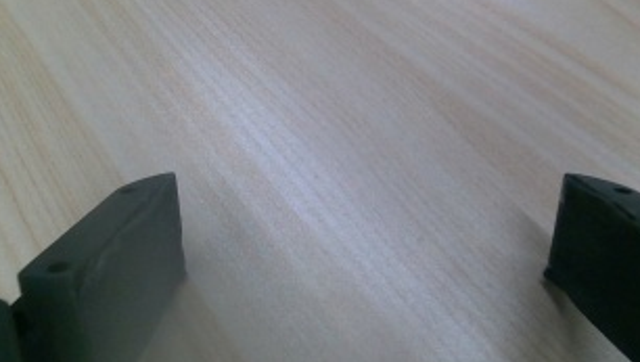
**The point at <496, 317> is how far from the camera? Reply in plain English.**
Its depth is about 9.7 cm.

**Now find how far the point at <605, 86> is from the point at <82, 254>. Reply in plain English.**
About 13.3 cm apart.

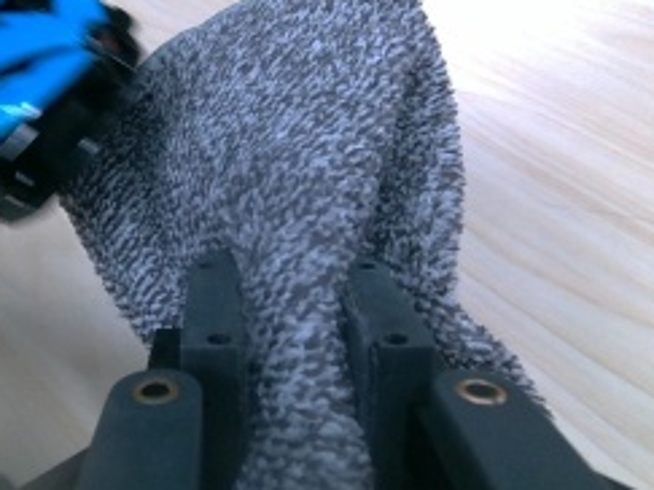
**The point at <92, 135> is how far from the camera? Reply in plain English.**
Its depth is about 10.5 cm.

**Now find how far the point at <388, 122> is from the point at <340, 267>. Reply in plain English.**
About 2.8 cm apart.

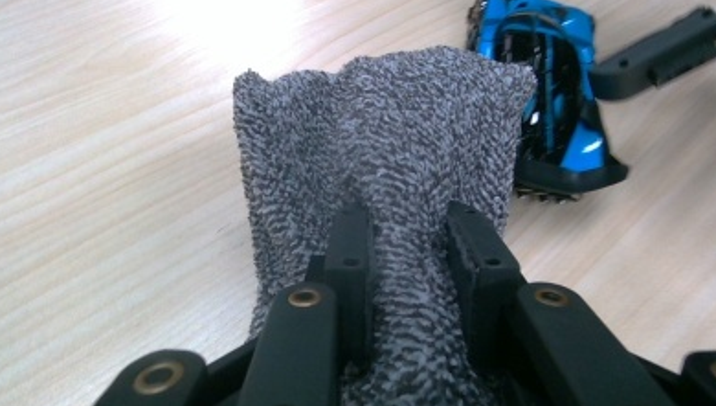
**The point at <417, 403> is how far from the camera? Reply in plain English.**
Its depth is about 6.1 cm.

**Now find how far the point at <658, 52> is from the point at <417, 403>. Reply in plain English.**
About 15.3 cm apart.

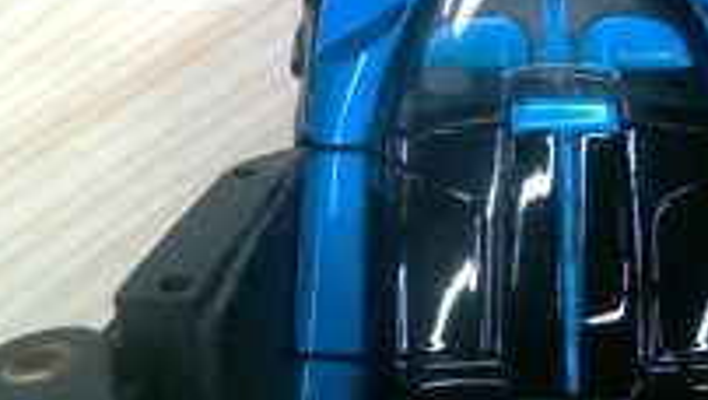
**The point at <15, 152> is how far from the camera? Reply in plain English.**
Its depth is about 18.5 cm.

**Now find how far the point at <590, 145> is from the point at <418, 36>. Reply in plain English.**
About 2.4 cm apart.

